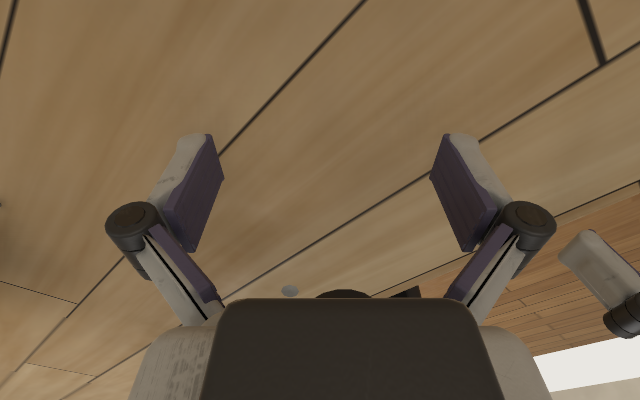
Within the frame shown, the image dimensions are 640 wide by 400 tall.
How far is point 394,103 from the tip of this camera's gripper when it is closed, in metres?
0.050

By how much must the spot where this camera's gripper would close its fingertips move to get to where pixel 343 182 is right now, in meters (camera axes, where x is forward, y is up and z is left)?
(0.058, -0.009, -0.012)

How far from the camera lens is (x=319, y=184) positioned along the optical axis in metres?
0.194

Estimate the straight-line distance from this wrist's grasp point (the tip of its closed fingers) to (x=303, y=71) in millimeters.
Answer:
43

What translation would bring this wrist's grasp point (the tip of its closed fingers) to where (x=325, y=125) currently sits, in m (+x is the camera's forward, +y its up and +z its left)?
(0.029, 0.021, 0.000)

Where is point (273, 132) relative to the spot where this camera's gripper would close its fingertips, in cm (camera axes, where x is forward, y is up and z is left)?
(3.2, 1.7, 2.9)

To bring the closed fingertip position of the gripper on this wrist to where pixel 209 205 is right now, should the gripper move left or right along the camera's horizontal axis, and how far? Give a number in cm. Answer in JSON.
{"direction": "left", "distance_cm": 4.8}

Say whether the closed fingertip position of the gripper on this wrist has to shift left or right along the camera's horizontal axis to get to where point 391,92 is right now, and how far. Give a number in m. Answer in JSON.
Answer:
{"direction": "right", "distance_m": 0.033}

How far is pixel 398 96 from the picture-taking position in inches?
5.98

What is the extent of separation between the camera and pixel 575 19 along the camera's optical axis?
12.8 centimetres

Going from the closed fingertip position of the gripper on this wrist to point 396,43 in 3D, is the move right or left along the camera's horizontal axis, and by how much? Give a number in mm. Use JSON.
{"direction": "right", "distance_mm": 31}

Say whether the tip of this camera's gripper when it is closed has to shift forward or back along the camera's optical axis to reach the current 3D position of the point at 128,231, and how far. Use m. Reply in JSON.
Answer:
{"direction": "back", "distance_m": 0.047}

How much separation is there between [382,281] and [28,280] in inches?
12.87

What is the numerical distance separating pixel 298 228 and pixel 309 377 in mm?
195

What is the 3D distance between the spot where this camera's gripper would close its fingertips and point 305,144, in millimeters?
41

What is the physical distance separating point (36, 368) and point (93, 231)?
0.422 metres

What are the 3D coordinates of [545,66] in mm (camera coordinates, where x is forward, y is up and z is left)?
(141, 63, -106)

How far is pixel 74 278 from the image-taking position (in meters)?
0.275

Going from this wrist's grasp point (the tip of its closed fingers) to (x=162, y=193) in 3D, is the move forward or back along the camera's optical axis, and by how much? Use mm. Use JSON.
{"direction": "back", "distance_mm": 35}

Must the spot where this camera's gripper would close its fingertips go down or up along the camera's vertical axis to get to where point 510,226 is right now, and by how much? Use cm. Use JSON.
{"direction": "down", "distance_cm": 2.8}
